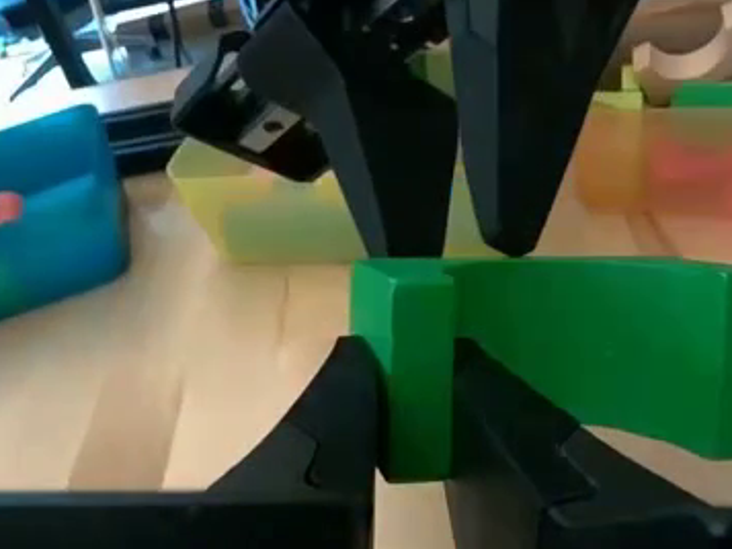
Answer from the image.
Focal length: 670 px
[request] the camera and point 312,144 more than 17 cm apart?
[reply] yes
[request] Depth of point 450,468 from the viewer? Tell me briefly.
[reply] Maybe 9.2 cm.
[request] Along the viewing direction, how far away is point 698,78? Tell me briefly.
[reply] Approximately 38.4 cm.
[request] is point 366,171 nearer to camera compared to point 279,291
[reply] yes
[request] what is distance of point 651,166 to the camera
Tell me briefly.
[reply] Approximately 34.9 cm.
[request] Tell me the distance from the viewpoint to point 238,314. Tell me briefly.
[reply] Roughly 36.2 cm from the viewpoint.
